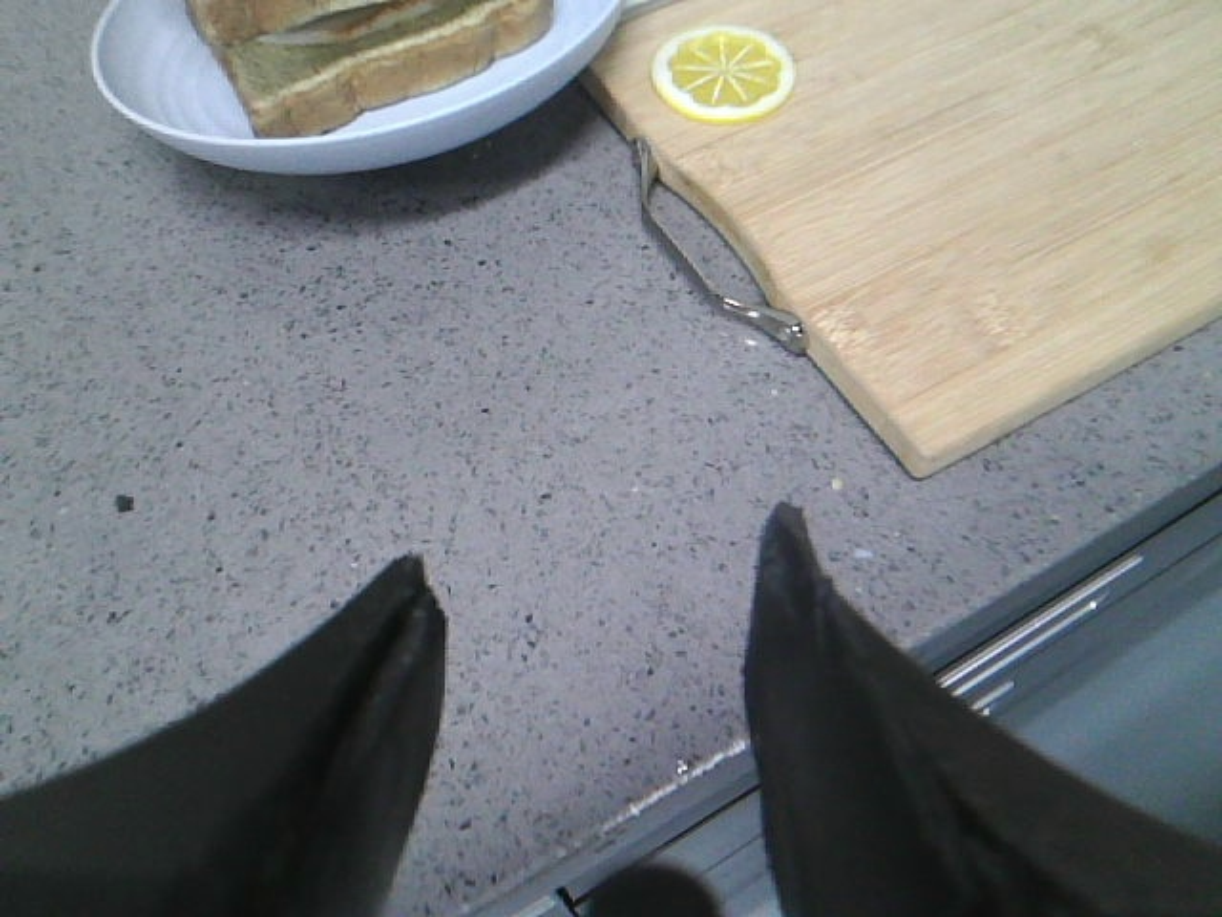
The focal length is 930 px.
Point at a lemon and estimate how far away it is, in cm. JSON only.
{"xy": [722, 75], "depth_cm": 38.3}
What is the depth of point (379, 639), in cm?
9.6
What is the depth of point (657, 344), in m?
0.34
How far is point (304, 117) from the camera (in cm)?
35.7
